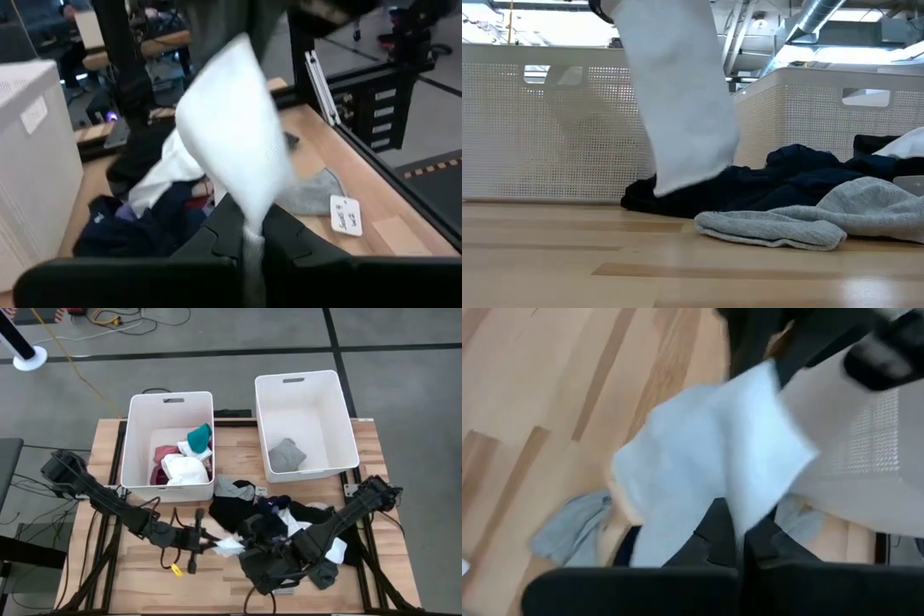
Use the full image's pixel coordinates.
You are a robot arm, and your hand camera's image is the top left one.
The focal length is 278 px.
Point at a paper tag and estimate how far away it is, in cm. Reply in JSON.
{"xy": [345, 213], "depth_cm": 32.6}
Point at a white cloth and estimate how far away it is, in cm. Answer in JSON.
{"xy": [255, 228], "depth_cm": 8.5}
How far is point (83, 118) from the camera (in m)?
3.03
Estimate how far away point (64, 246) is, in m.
0.39
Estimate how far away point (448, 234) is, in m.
0.28
